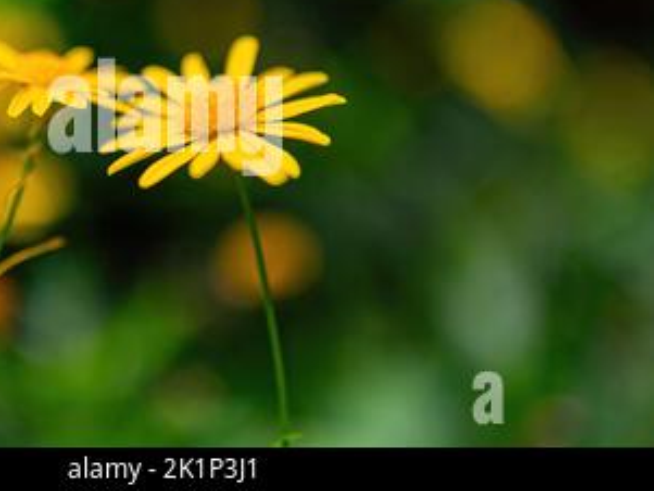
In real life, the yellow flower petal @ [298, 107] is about 1.7 centimeters long.
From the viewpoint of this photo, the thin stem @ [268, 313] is 38.9 centimeters away.
